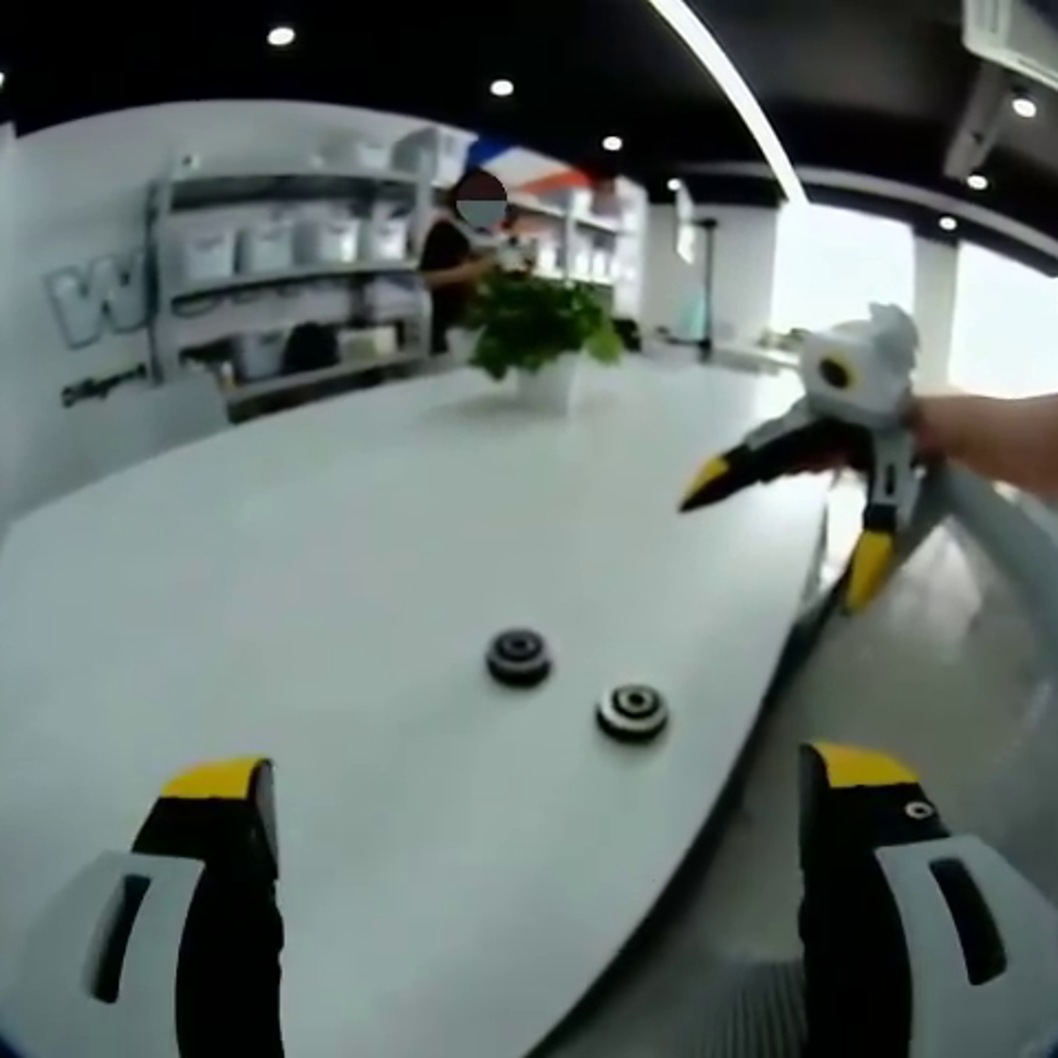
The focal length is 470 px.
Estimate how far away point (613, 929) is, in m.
0.16
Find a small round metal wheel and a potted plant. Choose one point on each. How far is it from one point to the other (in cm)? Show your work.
Small round metal wheel: at (516, 660), depth ≈ 29.9 cm
Potted plant: at (536, 325), depth ≈ 85.0 cm
Gap in the image plane ≈ 50.3 cm
Depth gap = 85.0 − 29.9 = 55.1 cm
Total distance = √(gap in the image plane² + depth gap²) = √(50.3² + 55.1²) = 74.6 cm
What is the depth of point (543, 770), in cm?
24.3
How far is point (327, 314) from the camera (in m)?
2.40
